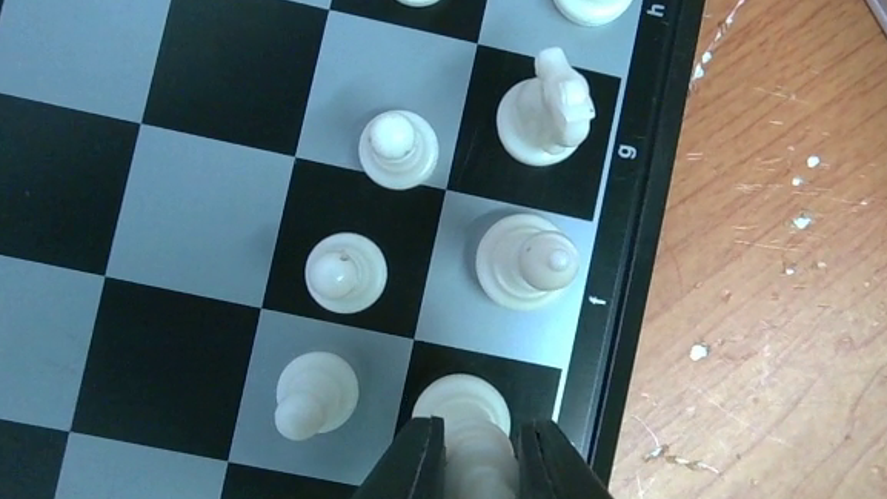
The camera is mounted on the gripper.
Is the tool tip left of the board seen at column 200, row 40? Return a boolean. False
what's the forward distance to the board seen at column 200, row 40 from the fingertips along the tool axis 0.055 meters
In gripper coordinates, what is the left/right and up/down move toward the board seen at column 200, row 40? Left: 0.058 meters; up: 0.057 meters
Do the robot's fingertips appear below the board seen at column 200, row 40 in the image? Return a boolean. True
